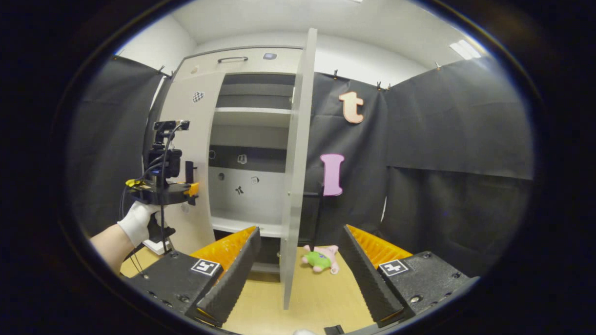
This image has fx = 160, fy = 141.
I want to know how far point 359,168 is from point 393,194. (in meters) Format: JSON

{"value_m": 0.24}

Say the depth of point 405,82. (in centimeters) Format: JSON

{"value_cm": 51}

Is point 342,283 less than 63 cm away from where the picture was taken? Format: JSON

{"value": true}

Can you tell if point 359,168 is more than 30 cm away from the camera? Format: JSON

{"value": true}

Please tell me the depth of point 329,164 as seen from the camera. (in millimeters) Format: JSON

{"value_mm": 661}

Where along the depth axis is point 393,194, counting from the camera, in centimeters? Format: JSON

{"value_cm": 68}

